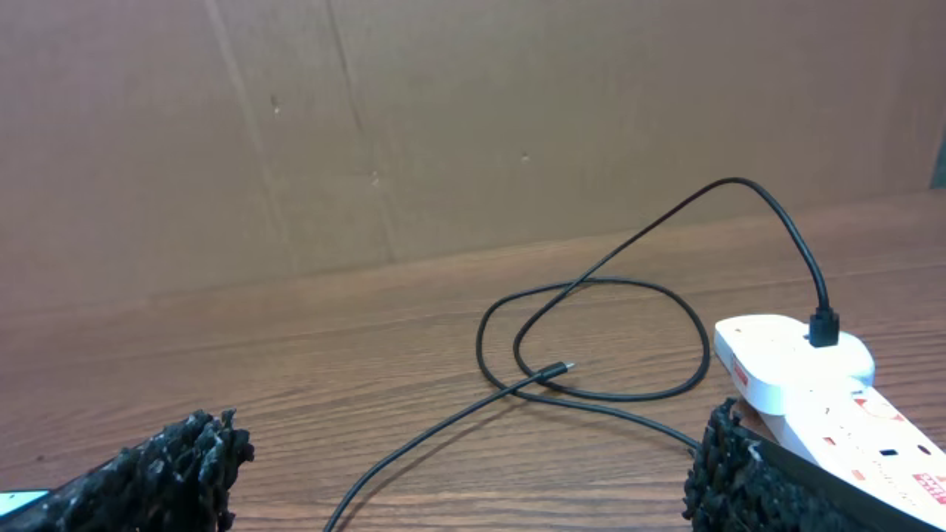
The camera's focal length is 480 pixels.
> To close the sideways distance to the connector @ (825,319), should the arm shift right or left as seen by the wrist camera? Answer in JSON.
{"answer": "right"}
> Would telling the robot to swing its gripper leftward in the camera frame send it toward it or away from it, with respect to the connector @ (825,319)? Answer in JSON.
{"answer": "away from it"}
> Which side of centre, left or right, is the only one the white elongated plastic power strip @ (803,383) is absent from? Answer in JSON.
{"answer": "left"}
